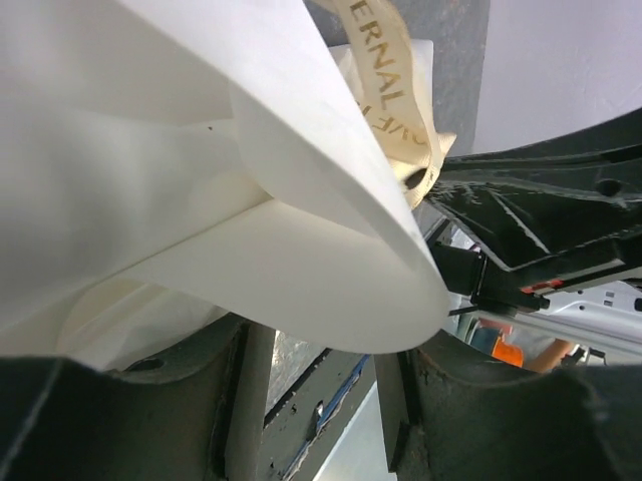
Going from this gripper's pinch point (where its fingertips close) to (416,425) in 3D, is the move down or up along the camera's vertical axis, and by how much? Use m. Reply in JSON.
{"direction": "down", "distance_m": 0.017}

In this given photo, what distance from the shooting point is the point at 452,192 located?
182mm

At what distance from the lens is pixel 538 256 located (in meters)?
0.201

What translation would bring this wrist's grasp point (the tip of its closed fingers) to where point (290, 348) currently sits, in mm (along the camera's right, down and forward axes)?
(-24, 57, 132)

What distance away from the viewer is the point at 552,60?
2.072 ft

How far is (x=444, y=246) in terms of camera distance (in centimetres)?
54.4

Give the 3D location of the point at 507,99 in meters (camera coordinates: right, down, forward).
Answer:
(0.318, -0.252, 0.687)

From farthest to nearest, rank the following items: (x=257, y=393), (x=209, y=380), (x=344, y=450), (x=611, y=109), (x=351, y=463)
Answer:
(x=611, y=109) > (x=351, y=463) > (x=344, y=450) > (x=257, y=393) > (x=209, y=380)

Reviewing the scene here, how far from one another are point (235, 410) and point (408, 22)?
367 millimetres

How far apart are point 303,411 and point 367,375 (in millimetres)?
130

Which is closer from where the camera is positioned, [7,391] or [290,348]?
[7,391]

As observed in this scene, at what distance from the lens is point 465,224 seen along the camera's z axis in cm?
19.9

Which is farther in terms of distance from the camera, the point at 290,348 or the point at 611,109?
the point at 611,109

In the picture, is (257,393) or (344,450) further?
(344,450)

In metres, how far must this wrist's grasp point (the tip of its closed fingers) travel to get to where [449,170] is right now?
0.081

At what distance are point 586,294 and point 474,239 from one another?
0.321 meters

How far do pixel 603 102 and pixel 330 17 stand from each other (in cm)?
58.8

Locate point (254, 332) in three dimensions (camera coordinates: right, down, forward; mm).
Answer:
(-19, 24, 105)

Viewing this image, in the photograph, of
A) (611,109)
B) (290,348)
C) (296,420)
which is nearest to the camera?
(290,348)

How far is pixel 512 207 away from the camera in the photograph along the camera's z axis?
0.187m

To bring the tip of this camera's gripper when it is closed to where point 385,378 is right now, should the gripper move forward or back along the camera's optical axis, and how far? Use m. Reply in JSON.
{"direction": "back", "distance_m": 0.039}

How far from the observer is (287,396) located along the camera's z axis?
29.2 cm

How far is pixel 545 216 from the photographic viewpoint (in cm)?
19.1

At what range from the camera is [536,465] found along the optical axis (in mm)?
39

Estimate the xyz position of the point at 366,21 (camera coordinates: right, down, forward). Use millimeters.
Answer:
(15, -84, 148)

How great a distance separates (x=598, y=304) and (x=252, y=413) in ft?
1.538
